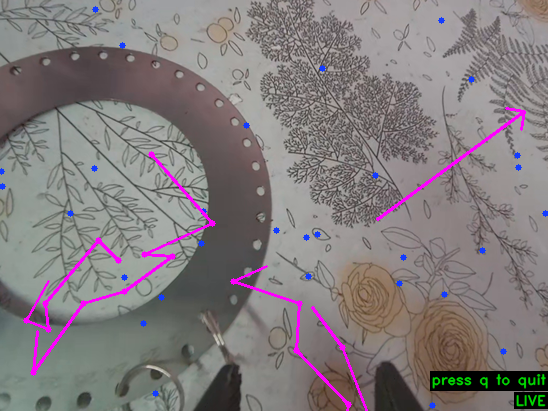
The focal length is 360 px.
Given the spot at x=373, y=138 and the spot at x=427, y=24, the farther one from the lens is the spot at x=427, y=24.
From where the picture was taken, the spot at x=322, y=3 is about 0.199m away.
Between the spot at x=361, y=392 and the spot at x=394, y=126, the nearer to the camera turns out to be the spot at x=361, y=392.
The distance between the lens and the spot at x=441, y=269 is 0.166m.
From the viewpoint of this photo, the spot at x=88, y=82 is 0.165m away.
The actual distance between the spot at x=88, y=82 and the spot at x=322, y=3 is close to 0.129m.
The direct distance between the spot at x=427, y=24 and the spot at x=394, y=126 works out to 0.076m.
